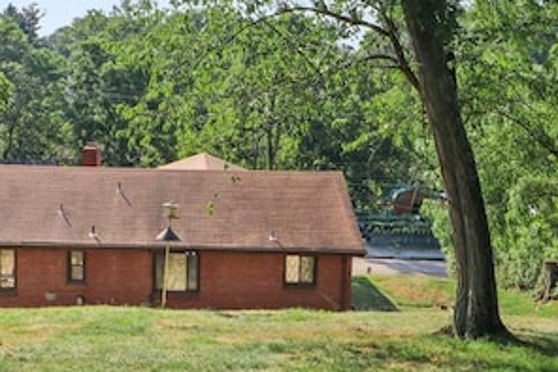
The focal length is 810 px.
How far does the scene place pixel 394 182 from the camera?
198ft

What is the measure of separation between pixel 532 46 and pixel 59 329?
32.7 feet

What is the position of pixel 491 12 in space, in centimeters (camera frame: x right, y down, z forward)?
(322, -266, 1260)

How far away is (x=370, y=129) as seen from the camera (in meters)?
17.1

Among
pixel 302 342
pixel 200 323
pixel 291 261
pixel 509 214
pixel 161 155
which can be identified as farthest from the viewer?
pixel 161 155

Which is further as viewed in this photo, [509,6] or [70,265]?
[70,265]

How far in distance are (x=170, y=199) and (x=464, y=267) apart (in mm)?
17382

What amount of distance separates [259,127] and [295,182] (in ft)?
57.2

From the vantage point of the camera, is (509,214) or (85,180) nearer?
(509,214)

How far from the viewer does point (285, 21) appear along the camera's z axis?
11576mm

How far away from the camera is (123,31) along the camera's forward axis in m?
28.2

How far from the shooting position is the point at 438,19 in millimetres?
9394

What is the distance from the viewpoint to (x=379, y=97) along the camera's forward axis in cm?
1398

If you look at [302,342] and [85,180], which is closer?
[302,342]

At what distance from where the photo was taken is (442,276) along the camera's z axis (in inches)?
1664

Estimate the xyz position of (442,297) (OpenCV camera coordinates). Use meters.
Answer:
(6.20, 4.23, 32.36)

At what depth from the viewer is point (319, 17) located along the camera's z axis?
1153cm

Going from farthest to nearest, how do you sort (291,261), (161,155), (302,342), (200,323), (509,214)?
1. (161,155)
2. (291,261)
3. (509,214)
4. (200,323)
5. (302,342)

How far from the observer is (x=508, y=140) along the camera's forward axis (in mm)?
18671

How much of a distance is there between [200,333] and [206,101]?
12.2 feet

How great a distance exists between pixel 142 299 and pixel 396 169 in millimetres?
35579

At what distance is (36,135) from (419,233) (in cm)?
2868

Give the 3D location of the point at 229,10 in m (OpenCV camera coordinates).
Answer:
(-0.70, -2.44, 11.13)
